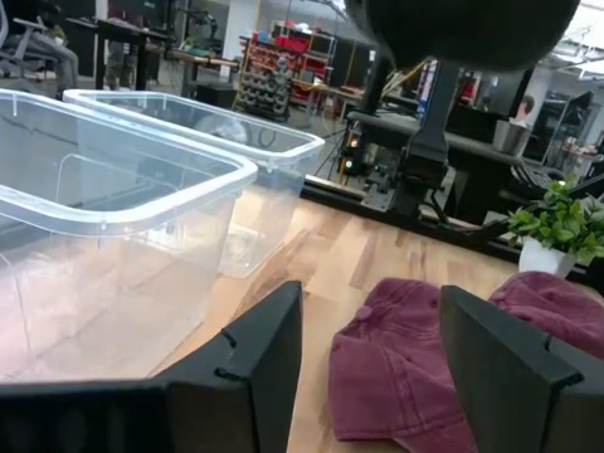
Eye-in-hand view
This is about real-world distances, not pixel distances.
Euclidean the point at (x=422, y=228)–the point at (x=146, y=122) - 53.6 cm.
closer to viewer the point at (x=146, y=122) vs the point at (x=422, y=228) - The point at (x=146, y=122).
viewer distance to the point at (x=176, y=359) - 32.2 cm.
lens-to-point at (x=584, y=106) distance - 390.8 cm.
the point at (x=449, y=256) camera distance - 67.5 cm.
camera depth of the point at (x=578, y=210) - 65.2 cm.
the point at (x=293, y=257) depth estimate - 54.7 cm.
